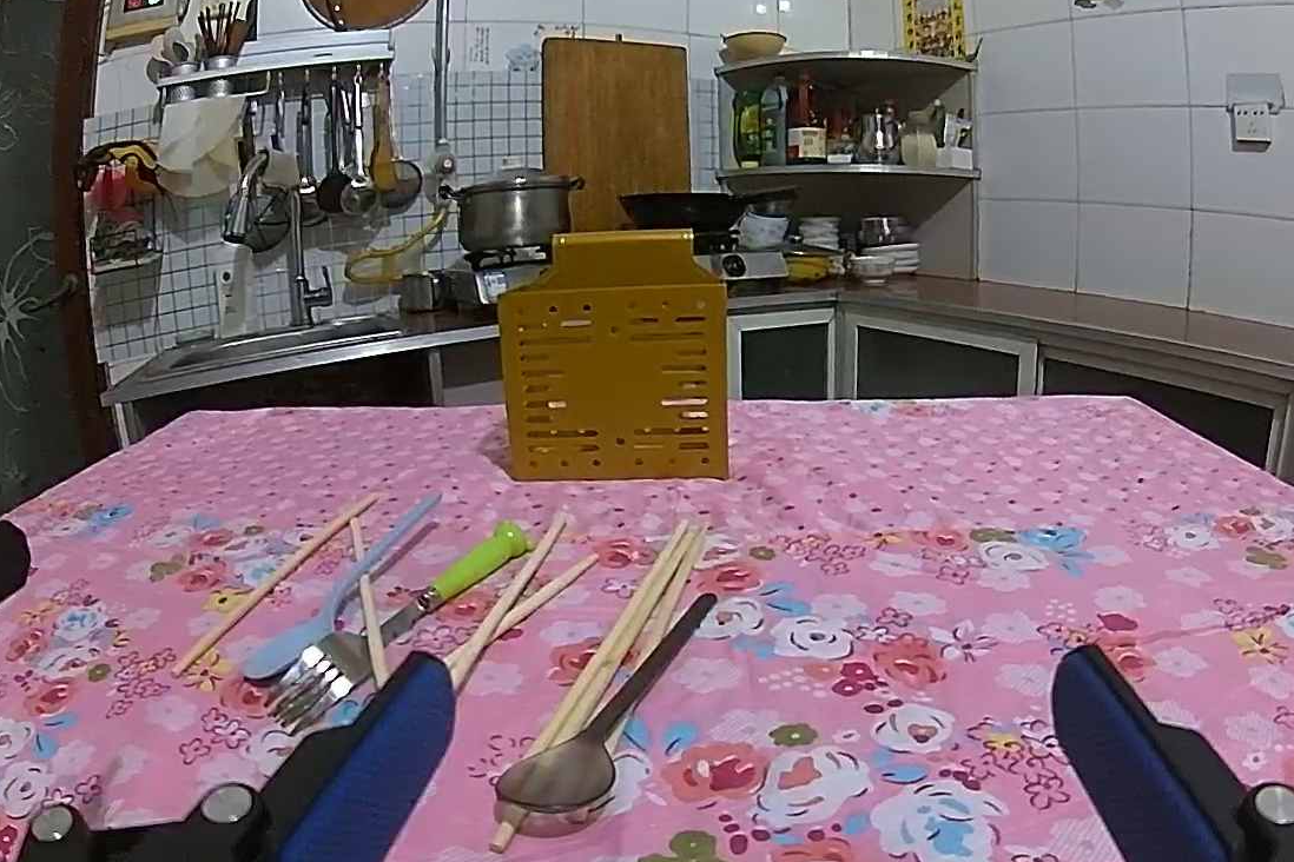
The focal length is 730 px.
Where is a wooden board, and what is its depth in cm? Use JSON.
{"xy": [613, 98], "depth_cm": 178.2}
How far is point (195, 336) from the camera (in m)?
1.337
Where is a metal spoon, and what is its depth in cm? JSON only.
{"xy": [573, 774], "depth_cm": 19.8}
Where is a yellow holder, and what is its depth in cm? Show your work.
Pixel: (613, 349)
Endpoints: (501, 356), (726, 353)
Size in pixels = sqrt((726 - 501)^2 + (356 - 353)^2) = 225 px
Actual size: about 15.0 cm
Depth = focal length * actual size / size in pixels = 730 * 15.0 / 225 = 48.7 cm
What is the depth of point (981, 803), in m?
0.200
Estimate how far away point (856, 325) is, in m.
1.602
